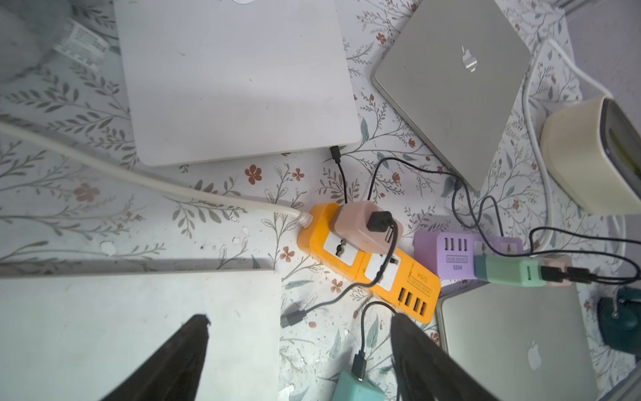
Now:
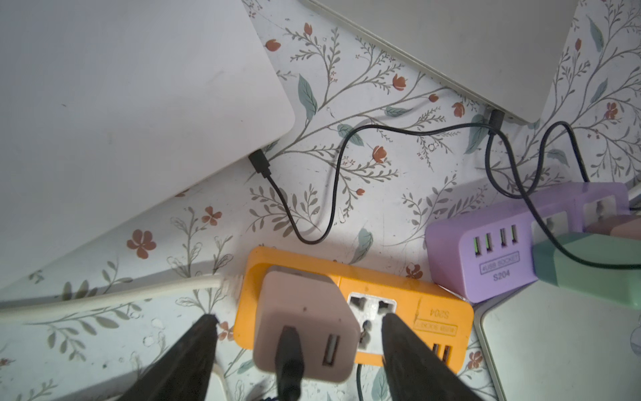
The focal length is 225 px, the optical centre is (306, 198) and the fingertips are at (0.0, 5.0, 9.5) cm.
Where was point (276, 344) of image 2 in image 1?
[368, 218]
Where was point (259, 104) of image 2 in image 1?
[345, 122]
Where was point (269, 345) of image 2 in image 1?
[365, 217]
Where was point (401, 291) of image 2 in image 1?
[404, 254]
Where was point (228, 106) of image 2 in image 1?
[330, 116]
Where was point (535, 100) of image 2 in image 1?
[479, 178]
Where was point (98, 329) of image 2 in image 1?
[207, 219]
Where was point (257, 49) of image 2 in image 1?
[350, 95]
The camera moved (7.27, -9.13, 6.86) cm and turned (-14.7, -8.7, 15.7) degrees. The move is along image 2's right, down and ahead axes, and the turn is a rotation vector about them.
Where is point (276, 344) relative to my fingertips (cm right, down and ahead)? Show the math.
In image 1: (368, 218)
Lens distortion: small
Corrected for the turn = (368, 218) rotated by (14.7, 8.7, -15.7) degrees = (403, 136)
Parallax in y = 136 - 344 = -208 px
Pixels from centre = 136 - 198 = -62 px
Depth = (focal length * move down - pixels from centre * move ahead) / parallax = (225 * (-9.13) - (-62) * 6.86) / (-208) = (-2054.25 - (-425.32)) / (-208) = -1628.93 / (-208) = 7.8 cm
Right of the camera ≈ -1.0 cm
Down from the camera ≈ 4.7 cm
From the fingertips = (right, down, depth) - fingertips = (-1.0, 4.7, 7.8) - (0.0, 5.0, 9.5) = (-1.0, -0.3, -1.7) cm
Would closing now pinch that exact spot? maybe
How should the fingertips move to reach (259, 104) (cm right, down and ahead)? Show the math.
In image 1: (345, 122)
Lens distortion: small
Corrected for the turn = (345, 122) rotated by (14.7, 8.7, -15.7) degrees = (354, 31)
Parallax in x = 354 - 259 = 95 px
Pixels from centre = 354 - 306 = 48 px
Depth = (focal length * move right - pixels from centre * move ahead) / parallax = (225 * 7.27 - 48 * 6.86) / 95 = (1635.75 - 329.28) / 95 = 1306.47 / 95 = 13.8 cm
Right of the camera ≈ -2.8 cm
Down from the camera ≈ -5.5 cm
From the fingertips = (right, down, depth) - fingertips = (-2.8, -5.5, 13.8) - (0.0, 5.0, 9.5) = (-2.8, -10.5, 4.3) cm
Would closing now pinch that exact spot? no
